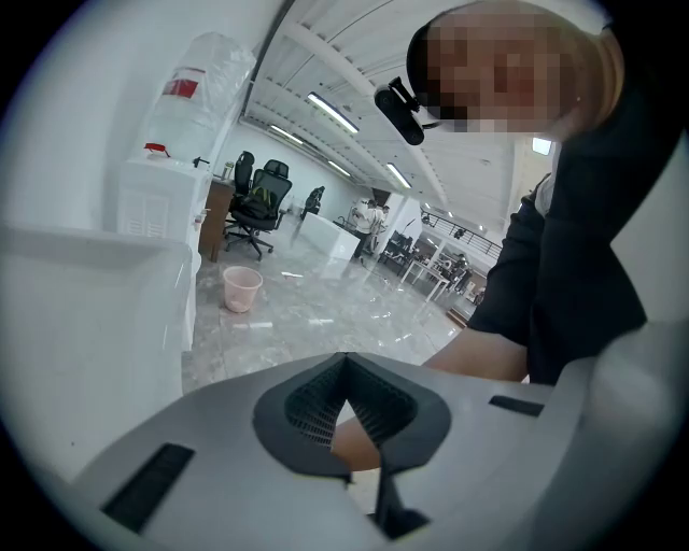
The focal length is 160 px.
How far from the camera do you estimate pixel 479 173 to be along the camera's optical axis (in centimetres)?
231.3

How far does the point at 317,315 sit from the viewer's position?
1477mm

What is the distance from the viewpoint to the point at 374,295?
106.19 inches

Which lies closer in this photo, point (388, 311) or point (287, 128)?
point (388, 311)

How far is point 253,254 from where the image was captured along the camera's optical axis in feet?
6.128

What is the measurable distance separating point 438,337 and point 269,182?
3446 mm

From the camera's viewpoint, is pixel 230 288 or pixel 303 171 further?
pixel 303 171

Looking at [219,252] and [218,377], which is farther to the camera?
[219,252]

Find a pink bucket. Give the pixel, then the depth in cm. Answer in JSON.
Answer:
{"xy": [241, 288], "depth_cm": 92.2}

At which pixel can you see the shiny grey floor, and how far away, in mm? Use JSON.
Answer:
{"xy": [323, 312], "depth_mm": 1575}

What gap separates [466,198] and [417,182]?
160.3 centimetres

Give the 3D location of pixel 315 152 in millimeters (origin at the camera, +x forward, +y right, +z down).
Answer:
(4911, -1047, -4384)

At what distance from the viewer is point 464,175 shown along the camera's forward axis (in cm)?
271.5

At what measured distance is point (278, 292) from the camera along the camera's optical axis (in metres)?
1.498

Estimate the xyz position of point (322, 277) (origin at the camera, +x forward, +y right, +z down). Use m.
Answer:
(2.351, -0.337, 0.029)

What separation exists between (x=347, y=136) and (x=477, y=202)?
396.7 centimetres

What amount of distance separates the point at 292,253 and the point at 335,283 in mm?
906

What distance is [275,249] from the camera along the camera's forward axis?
237.5 centimetres

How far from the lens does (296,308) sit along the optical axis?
4.679 ft
